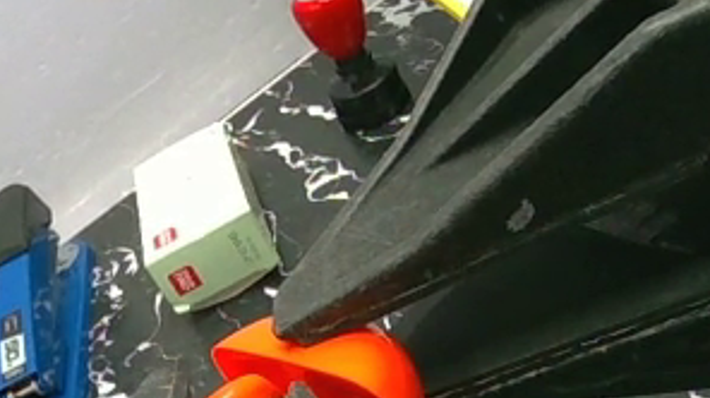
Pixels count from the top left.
How far does the white box at pixel 209,250 sit from the blue stapler at pixel 39,279? No need to be exact.
Answer:
Approximately 4 inches.
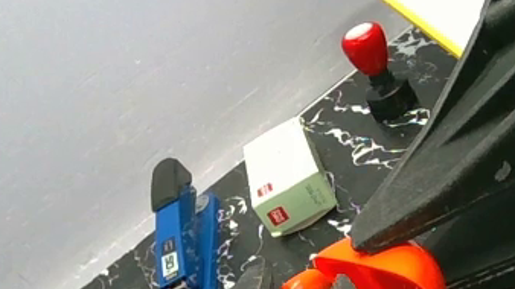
How far does the white box at pixel 293,193 sit from the blue stapler at pixel 188,236? No need to be exact.
Answer:
Approximately 4 inches.
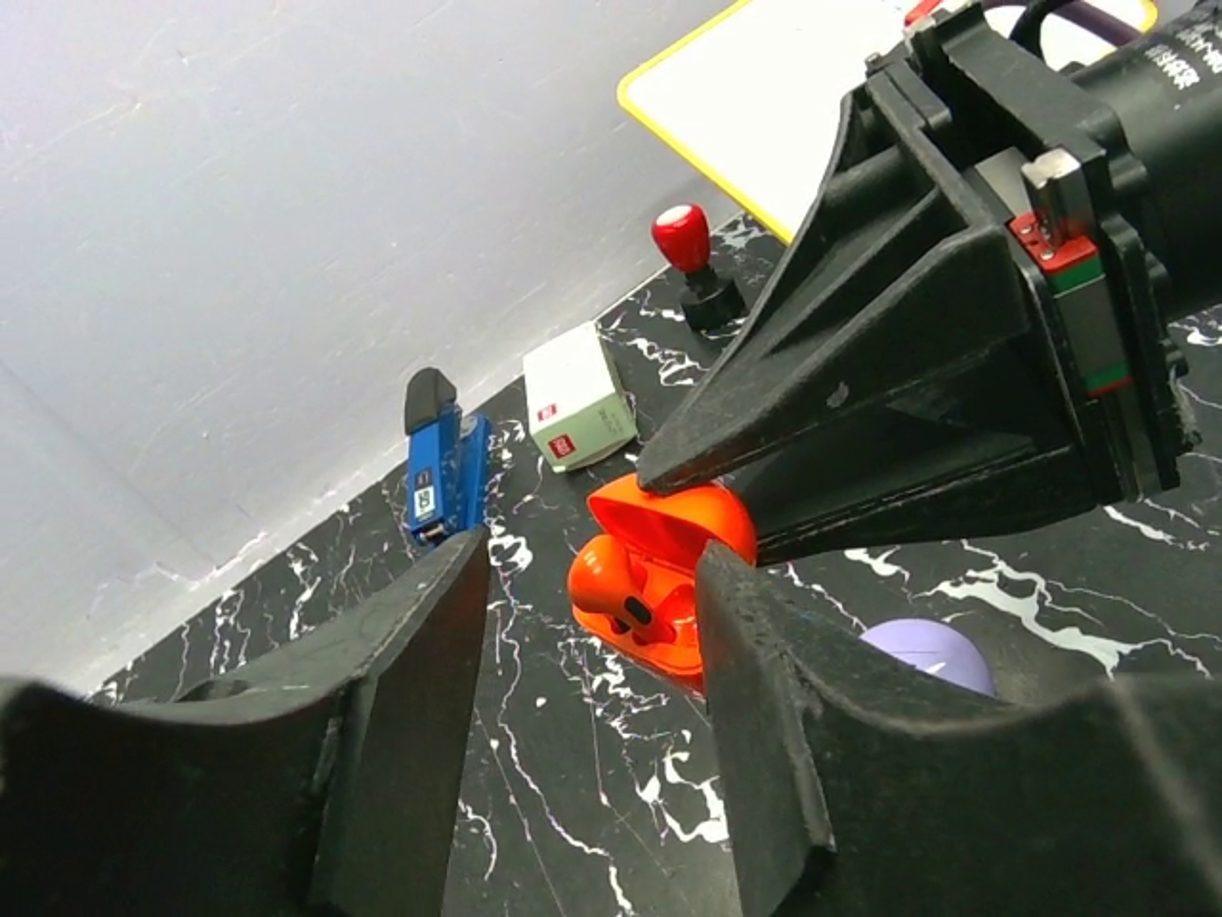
How far does the red earbud at pixel 608,577 sit from the blue stapler at pixel 447,444? No need to be exact.
Answer:
Approximately 13 inches.
